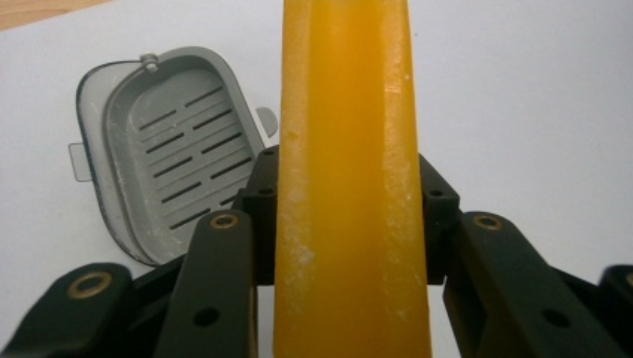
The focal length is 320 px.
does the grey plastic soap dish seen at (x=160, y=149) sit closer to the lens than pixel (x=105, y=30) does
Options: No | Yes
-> Yes
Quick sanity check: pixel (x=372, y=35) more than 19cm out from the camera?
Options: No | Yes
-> No
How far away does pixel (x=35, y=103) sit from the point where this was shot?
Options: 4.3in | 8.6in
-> 8.6in
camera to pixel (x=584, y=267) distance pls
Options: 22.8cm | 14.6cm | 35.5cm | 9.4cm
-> 22.8cm
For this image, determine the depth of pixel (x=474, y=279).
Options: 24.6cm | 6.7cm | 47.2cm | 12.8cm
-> 6.7cm
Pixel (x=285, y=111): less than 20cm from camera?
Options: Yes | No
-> Yes
